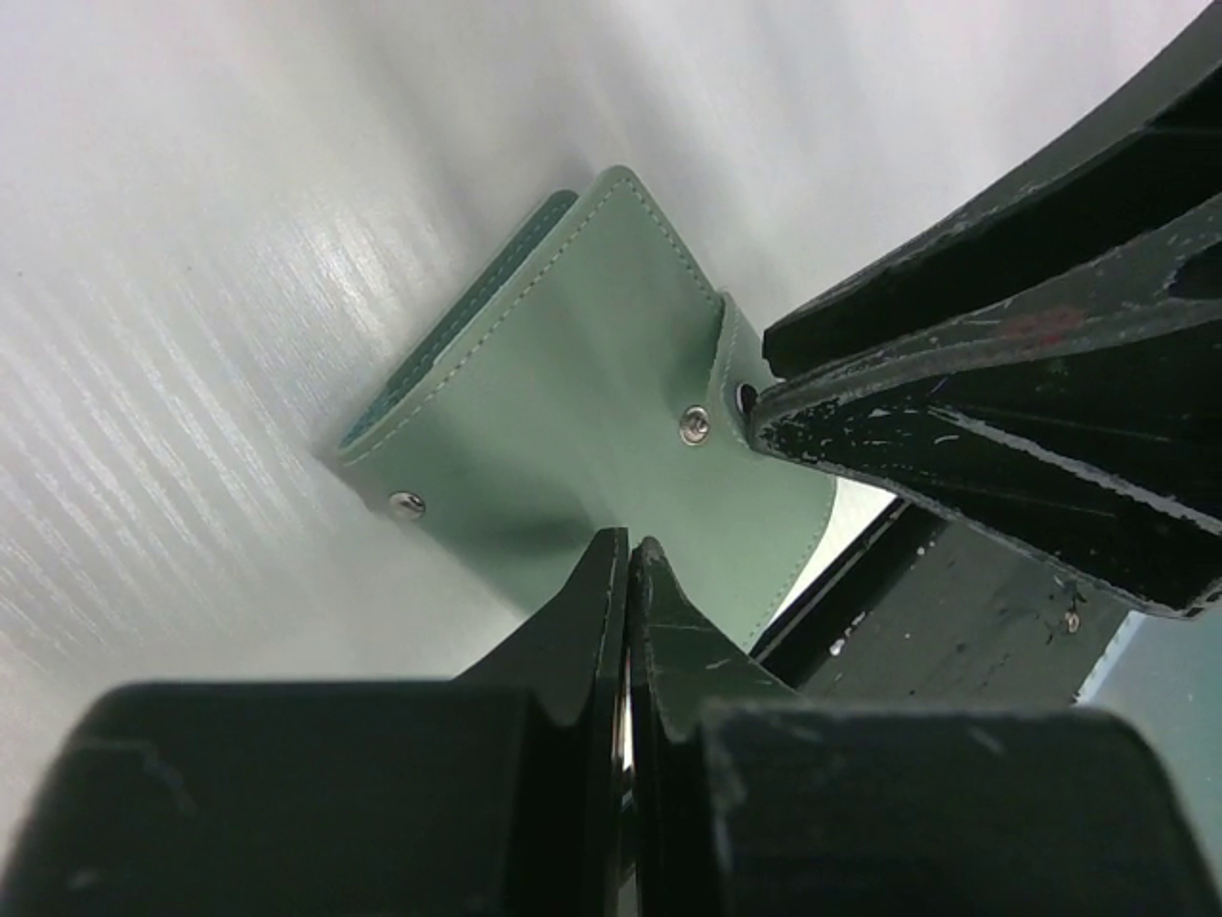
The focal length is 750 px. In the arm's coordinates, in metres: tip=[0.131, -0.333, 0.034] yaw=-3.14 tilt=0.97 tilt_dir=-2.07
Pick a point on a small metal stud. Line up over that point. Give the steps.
Small metal stud: pixel (694, 425)
Going straight down, the gripper lands at: (568, 539)
Offset right in the image ≈ 0.021 m
Offset up in the image ≈ 0.025 m
Image right, in the arm's axes = (cos(yaw), sin(yaw)) = (cos(-3.14), sin(-3.14)) = (-1.000, -0.002)
Image up, in the arm's axes = (-sin(yaw), cos(yaw)) = (0.002, -1.000)
Move = offset right * image right + offset up * image up = 0.021 * (-1.000, -0.002) + 0.025 * (0.002, -1.000) = (-0.021, -0.025) m
Goal = tip + move = (0.131, -0.333) + (-0.021, -0.025) = (0.110, -0.358) m
Distance to move = sqrt((-0.021)^2 + (-0.025)^2) = 0.033 m
Already lined up (within 0.02 m)? 0.033 >= 0.02, so no
